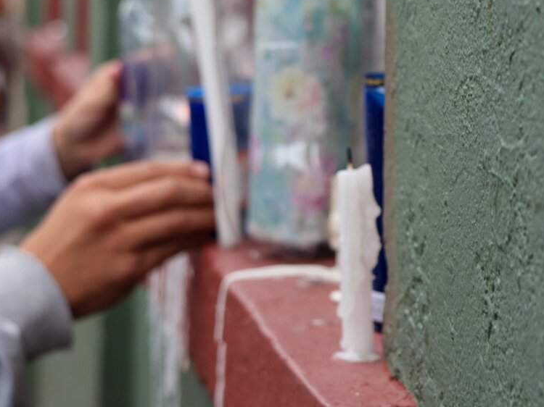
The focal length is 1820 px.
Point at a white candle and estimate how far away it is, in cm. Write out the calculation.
Pixel: (357, 261)
Edges: (355, 169), (357, 362)
Size in pixels = √((357 − 355)² + (362 − 169)²) = 193 px
True size ≈ 11.9 cm
Depth = focal length × true size ÷ size in pixels = 1820 × 11.9 ÷ 193 = 112.2 cm
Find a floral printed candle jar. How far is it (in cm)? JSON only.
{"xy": [302, 106], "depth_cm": 131.8}
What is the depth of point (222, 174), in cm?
137.2
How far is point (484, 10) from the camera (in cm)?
95.0
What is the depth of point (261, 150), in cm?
134.7
